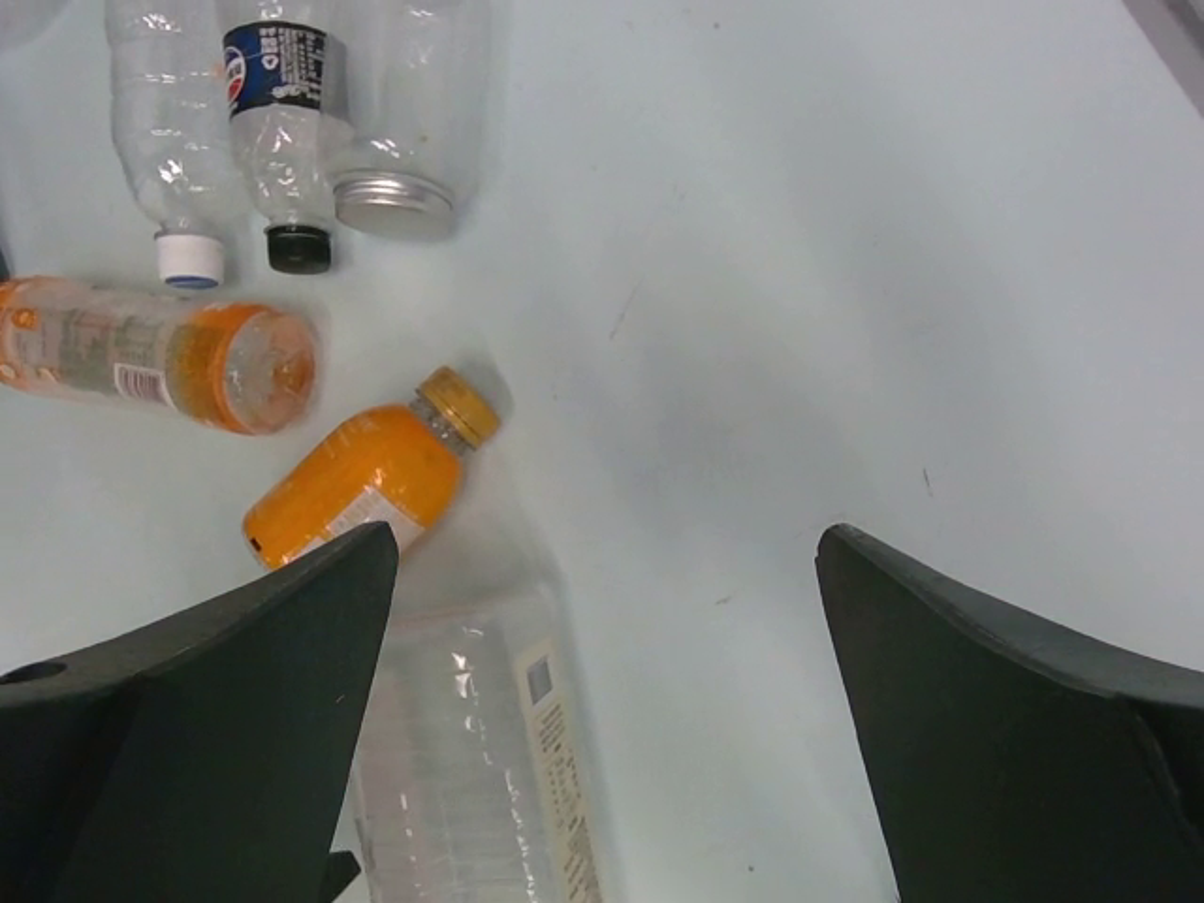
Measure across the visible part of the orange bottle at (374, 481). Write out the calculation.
Actual size ≈ 5.9 cm
Endpoints: (330, 434), (422, 533)
Size in the image = sqrt((422 - 330)^2 + (533 - 434)^2) = 135 px
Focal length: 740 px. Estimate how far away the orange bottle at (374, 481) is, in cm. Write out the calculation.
Distance from the camera = focal length * actual size / size in the image = 740 * 5.9 / 135 = 32.3 cm
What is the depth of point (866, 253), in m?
0.324
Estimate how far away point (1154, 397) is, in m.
0.294
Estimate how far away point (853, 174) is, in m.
0.327
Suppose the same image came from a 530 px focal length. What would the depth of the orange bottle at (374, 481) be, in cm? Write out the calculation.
Distance from the camera = focal length * actual size / size in the image = 530 * 5.9 / 135 = 23.2 cm
